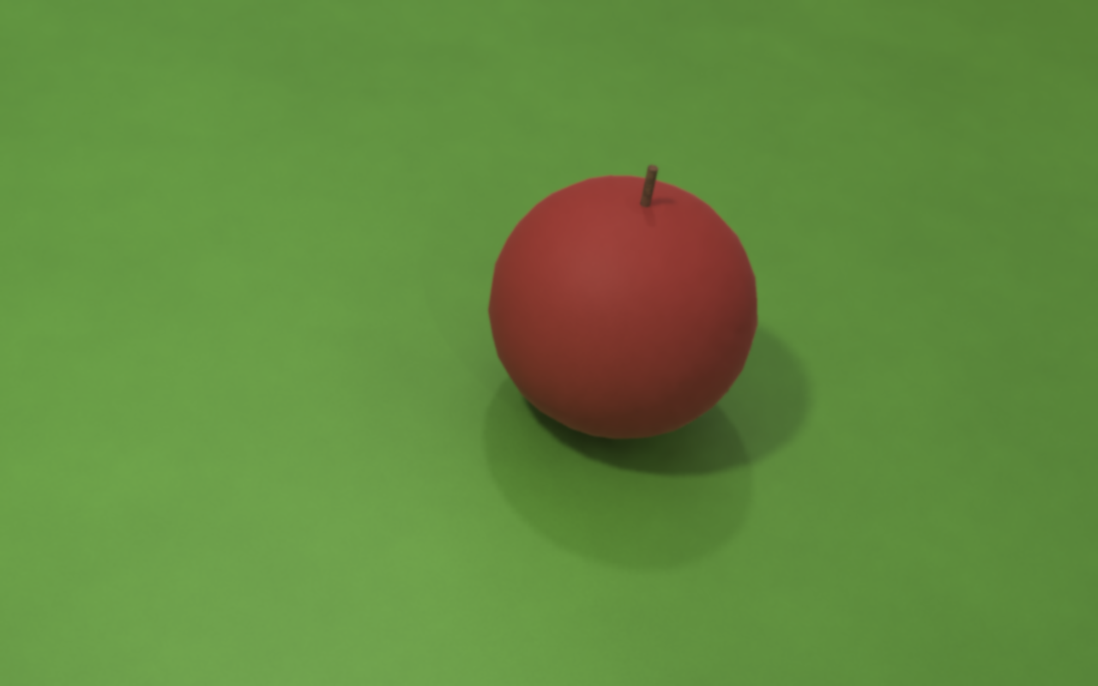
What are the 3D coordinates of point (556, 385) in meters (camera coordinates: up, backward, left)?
(-0.010, -0.346, -0.002)

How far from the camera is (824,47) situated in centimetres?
56.4

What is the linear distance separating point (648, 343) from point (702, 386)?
0.067ft

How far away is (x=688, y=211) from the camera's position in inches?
13.83

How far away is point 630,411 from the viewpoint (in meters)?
0.35

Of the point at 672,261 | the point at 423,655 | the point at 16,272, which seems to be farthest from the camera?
the point at 16,272

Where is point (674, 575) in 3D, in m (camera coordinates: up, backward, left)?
(-0.053, -0.342, -0.029)

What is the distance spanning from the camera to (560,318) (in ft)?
1.11

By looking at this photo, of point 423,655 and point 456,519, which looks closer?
point 423,655

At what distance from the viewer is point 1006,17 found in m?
0.61

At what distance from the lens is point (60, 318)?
381 mm

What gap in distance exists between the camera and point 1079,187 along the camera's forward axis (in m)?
0.51

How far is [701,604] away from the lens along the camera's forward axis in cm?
33.6

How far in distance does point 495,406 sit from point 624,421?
0.04 meters

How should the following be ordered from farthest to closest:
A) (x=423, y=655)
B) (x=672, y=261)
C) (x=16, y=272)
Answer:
(x=16, y=272) → (x=672, y=261) → (x=423, y=655)

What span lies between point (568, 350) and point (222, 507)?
8.6cm

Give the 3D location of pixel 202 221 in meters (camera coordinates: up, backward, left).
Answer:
(0.034, -0.422, 0.098)

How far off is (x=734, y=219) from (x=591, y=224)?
0.423 ft

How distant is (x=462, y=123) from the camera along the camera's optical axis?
48.4cm

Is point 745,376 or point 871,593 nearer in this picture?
point 871,593

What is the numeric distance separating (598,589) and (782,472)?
0.216 ft

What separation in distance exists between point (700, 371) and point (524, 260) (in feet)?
0.16
